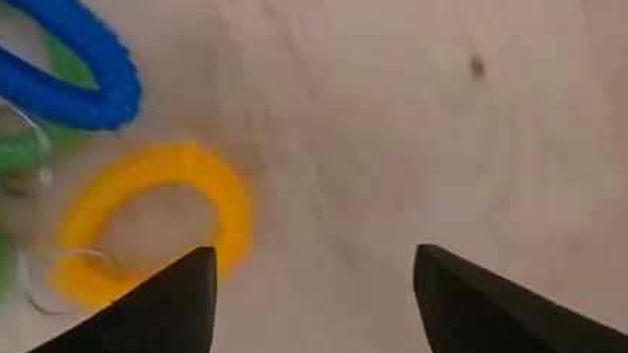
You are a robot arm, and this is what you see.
- estimated depth of the point at (x=198, y=204): 129 mm
- measured distance the point at (x=209, y=323) to the yellow keychain at pixel (x=156, y=216): 43 mm
- range the point at (x=198, y=204) to the point at (x=79, y=92): 43 mm
- distance from camera to the yellow keychain at pixel (x=156, y=216): 127 mm
